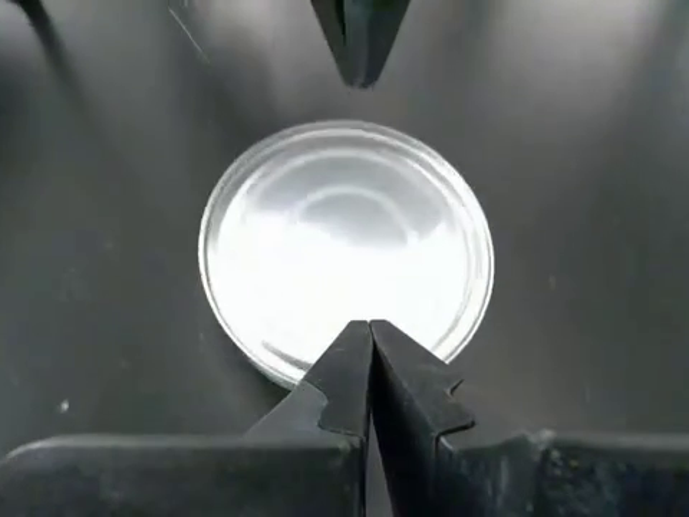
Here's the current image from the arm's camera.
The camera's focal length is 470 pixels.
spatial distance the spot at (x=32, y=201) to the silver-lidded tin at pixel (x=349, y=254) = 0.12 meters
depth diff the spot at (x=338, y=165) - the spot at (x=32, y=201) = -0.02 meters
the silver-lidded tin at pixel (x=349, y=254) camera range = 0.14 meters
